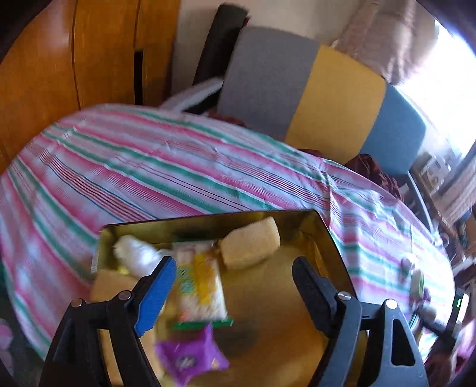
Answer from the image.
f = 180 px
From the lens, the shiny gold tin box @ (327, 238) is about 22 cm away.
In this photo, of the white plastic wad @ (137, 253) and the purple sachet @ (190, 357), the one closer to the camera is the purple sachet.
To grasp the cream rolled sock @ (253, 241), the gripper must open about 4 cm.
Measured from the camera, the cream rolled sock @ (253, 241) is 19 cm away.
